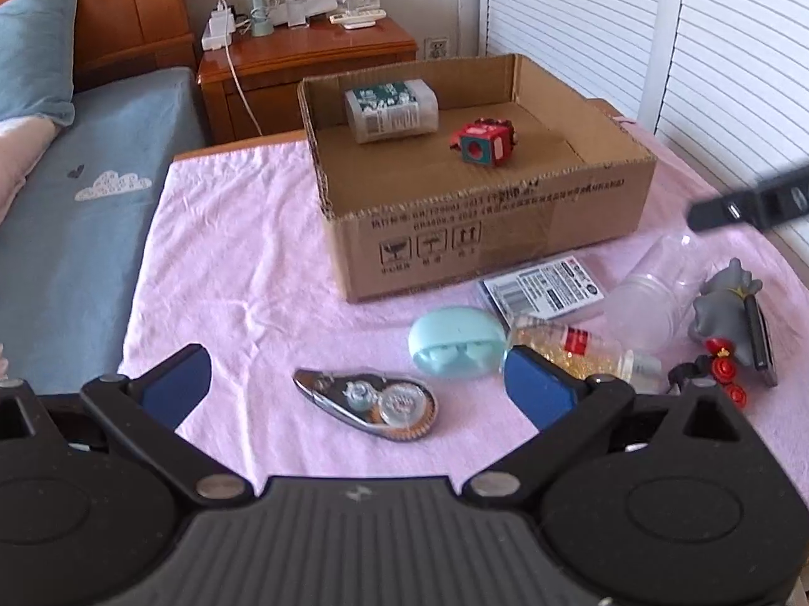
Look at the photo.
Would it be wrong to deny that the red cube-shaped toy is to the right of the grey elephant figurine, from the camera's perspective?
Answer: no
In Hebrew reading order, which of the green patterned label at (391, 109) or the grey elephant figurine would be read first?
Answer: the grey elephant figurine
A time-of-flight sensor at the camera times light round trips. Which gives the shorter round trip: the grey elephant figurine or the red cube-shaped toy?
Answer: the grey elephant figurine
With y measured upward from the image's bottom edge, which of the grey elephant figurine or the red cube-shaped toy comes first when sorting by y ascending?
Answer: the grey elephant figurine
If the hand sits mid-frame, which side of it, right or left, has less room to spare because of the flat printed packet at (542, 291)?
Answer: right
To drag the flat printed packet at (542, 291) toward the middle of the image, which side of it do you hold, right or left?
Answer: left
